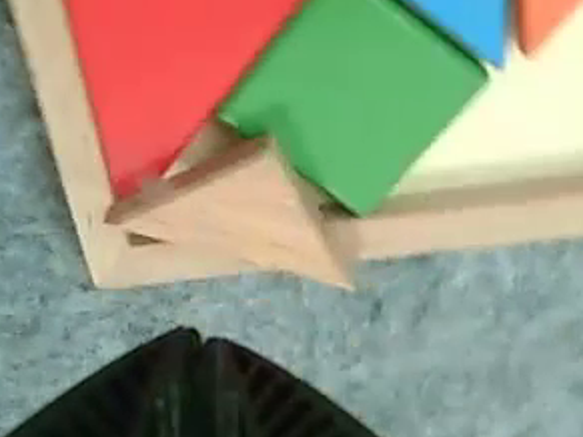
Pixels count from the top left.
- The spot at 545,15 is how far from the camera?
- It's roughly 152 mm from the lens.
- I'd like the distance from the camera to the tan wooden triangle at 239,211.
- Somewhere near 169 mm.
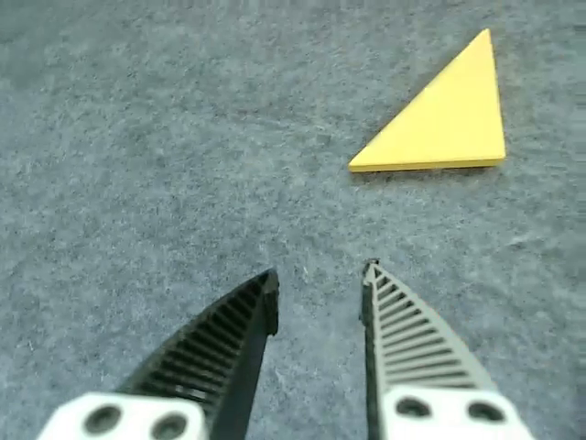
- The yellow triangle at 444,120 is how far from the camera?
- It's roughly 188 mm from the lens.
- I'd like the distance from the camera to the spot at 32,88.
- Somewhere near 261 mm.
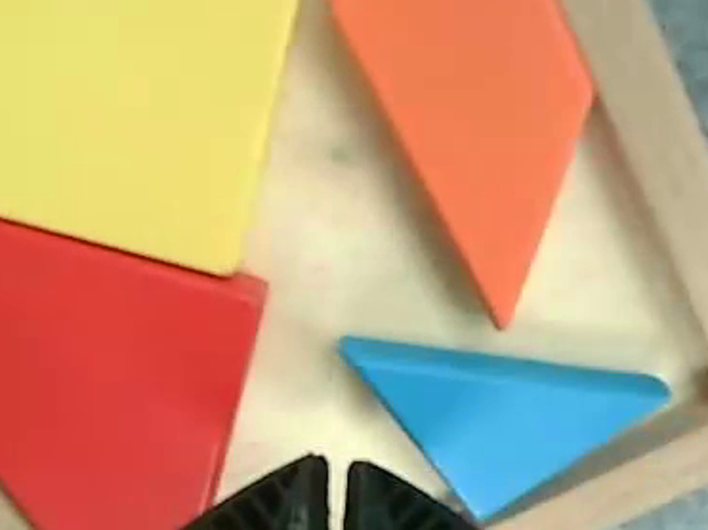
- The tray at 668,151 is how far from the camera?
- It's roughly 114 mm from the lens.
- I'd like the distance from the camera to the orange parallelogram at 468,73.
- Somewhere near 110 mm.
